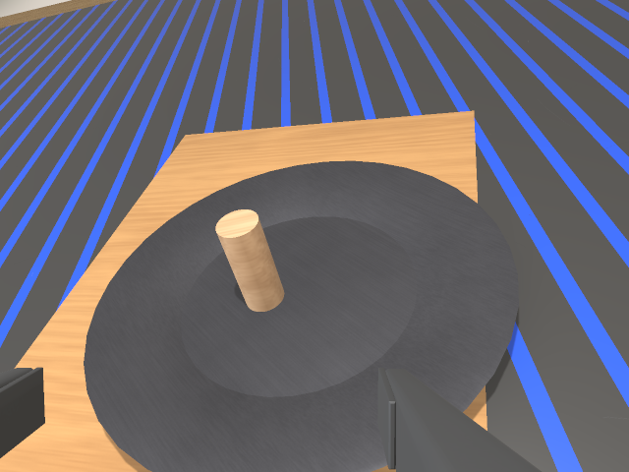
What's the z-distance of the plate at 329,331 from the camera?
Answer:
282 millimetres.
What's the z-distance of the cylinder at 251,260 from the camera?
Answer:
279 millimetres.
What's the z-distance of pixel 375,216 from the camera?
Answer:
346 millimetres.
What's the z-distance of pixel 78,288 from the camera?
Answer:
362 millimetres.
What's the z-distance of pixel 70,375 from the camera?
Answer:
302 millimetres.
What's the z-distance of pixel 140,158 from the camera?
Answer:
494 millimetres.
